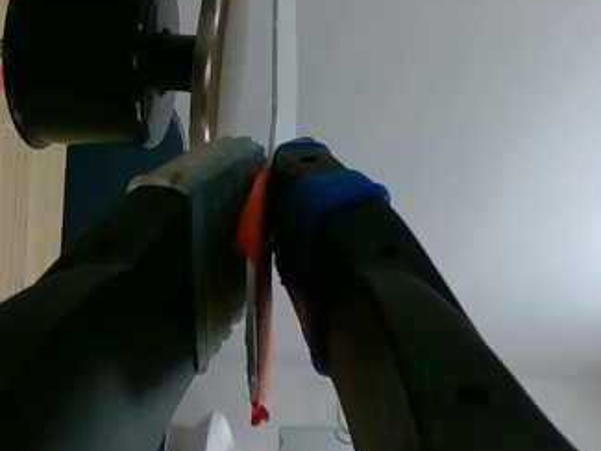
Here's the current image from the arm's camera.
Query: I'm trying to tell which is farther from the camera, the spot at pixel (581, 176) or the spot at pixel (324, 431).
Result: spot at pixel (324, 431)
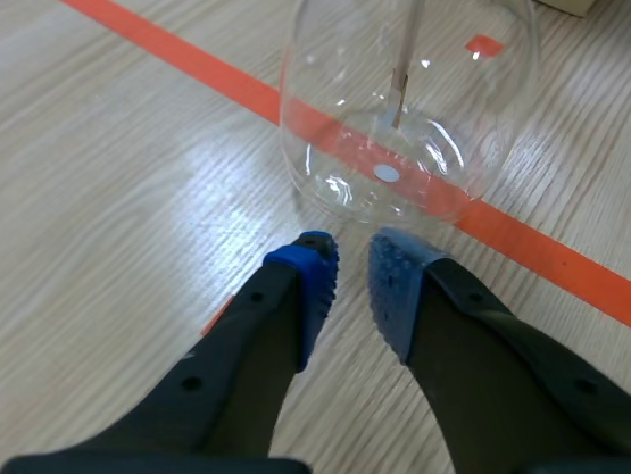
Query: I'm trying to tell which is farther from the camera, the spot at pixel (298, 275) or the spot at pixel (38, 88).
Result: spot at pixel (38, 88)
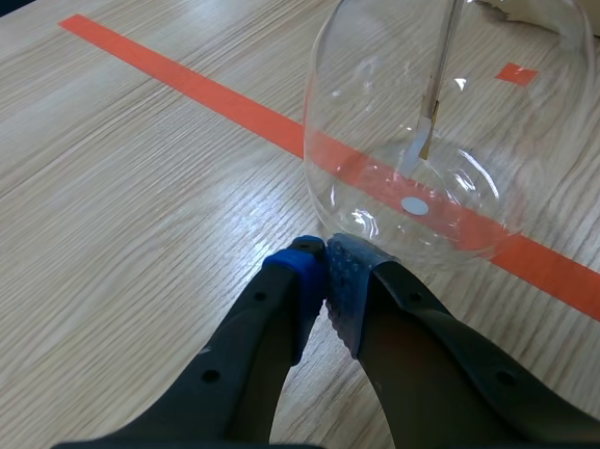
Query: I'm trying to tell which is farther from the camera, the spot at pixel (411, 54) or the spot at pixel (316, 149).
Result: spot at pixel (411, 54)
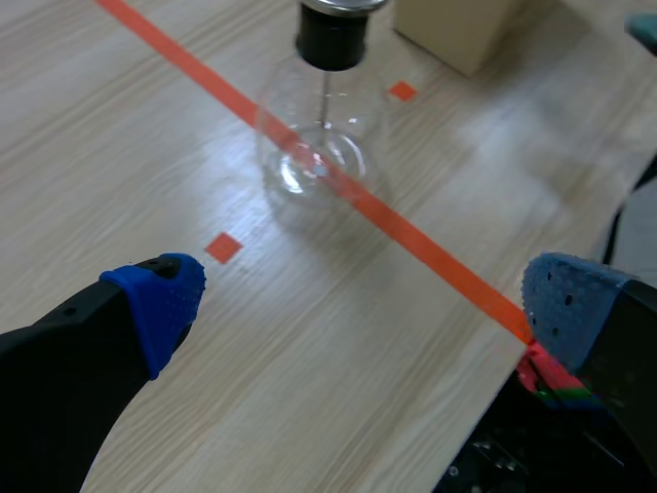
Query: I'm trying to tell which is farther from the camera, the spot at pixel (58, 459) or the spot at pixel (574, 145).
Result: spot at pixel (574, 145)
